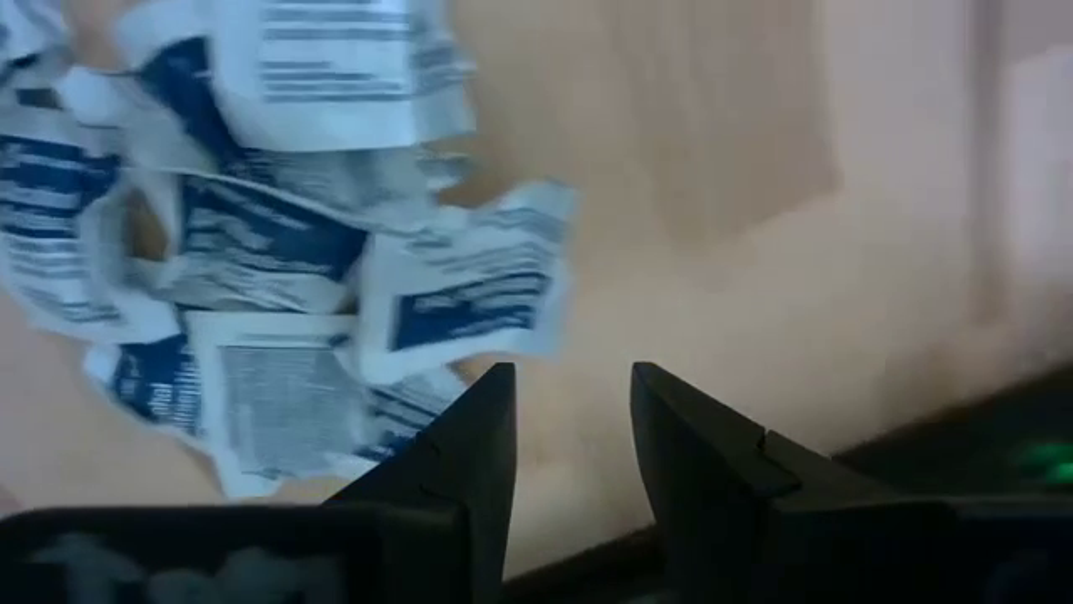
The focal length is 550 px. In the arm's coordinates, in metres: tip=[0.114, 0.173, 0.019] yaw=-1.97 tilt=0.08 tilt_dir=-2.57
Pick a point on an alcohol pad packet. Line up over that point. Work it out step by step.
Alcohol pad packet: at (463, 284)
Where the gripper would land: (569, 321)
Offset right in the image ≈ -0.025 m
Offset up in the image ≈ 0.016 m
Image right, in the arm's axes = (cos(yaw), sin(yaw)) = (cos(-1.97), sin(-1.97)) = (-0.389, -0.921)
Image up, in the arm's axes = (-sin(yaw), cos(yaw)) = (0.921, -0.389)
Move = offset right · image right + offset up · image up = -0.025 · (-0.389, -0.921) + 0.016 · (0.921, -0.389) = (0.024, 0.017) m
Goal = tip + move = (0.114, 0.173) + (0.024, 0.017) = (0.138, 0.190) m
Distance to move = √(0.024² + 0.017²) = 0.029 m
Already lined up (within 0.02 m)? 0.029 ≥ 0.02, so no
